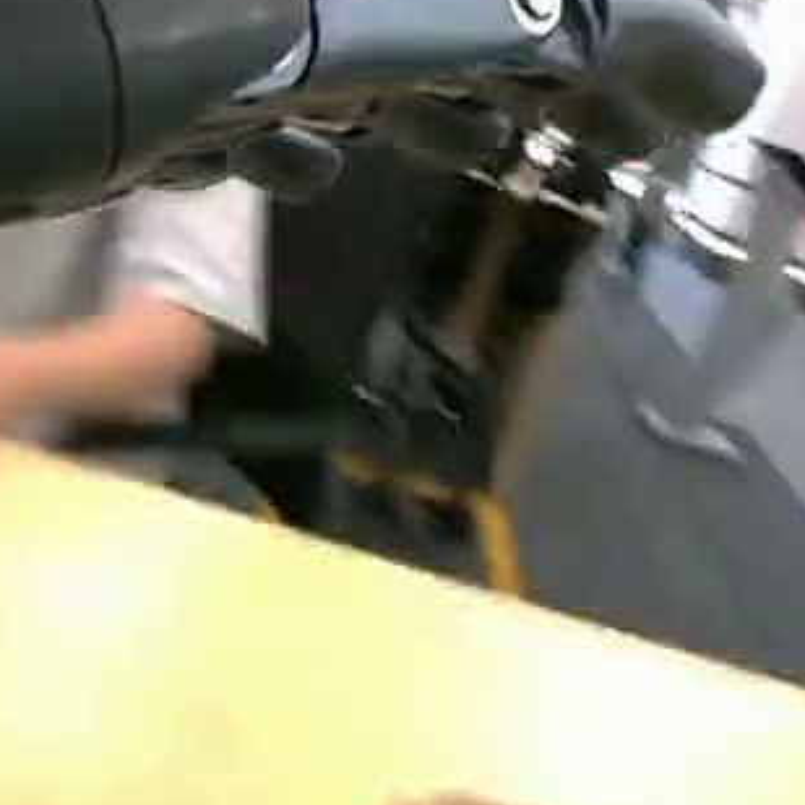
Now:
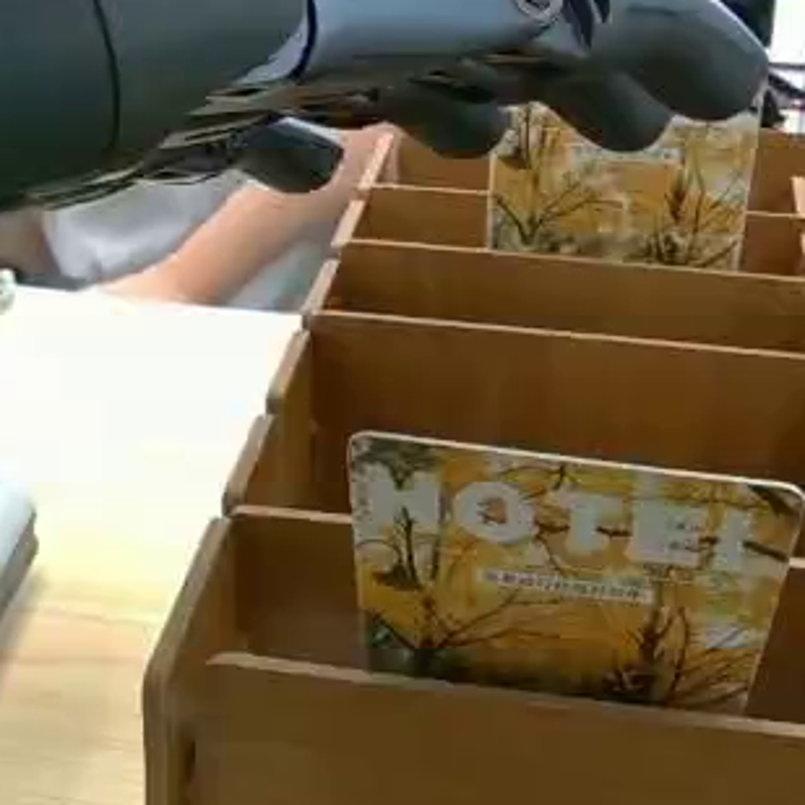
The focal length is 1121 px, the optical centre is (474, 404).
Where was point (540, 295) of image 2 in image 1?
out of view
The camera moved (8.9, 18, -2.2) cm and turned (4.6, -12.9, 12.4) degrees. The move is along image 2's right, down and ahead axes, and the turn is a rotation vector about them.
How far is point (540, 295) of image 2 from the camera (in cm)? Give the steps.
In image 1: out of view, so can't triangulate
Estimated depth ≈ 22.9 cm
